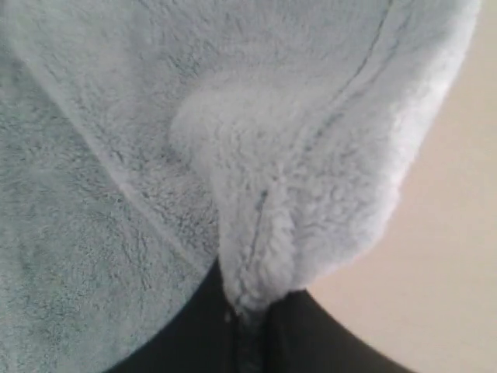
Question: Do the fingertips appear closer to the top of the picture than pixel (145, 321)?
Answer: yes

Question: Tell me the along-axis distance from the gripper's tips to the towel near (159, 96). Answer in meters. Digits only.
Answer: 0.036

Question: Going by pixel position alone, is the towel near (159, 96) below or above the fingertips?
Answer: above

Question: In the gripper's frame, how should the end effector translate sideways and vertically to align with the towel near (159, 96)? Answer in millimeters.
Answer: left: 30, up: 49

